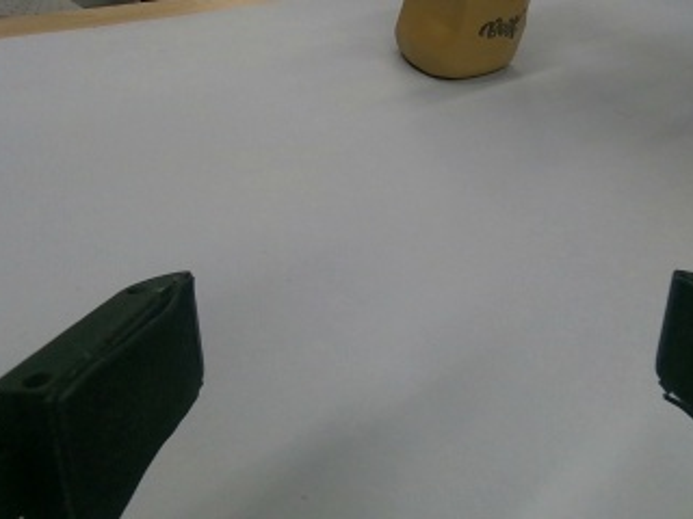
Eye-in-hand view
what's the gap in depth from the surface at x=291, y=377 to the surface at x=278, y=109 Looks like 114 millimeters.
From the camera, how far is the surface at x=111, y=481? About 66 millimeters from the camera.
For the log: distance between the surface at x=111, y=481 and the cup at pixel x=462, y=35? roughly 286 millimeters
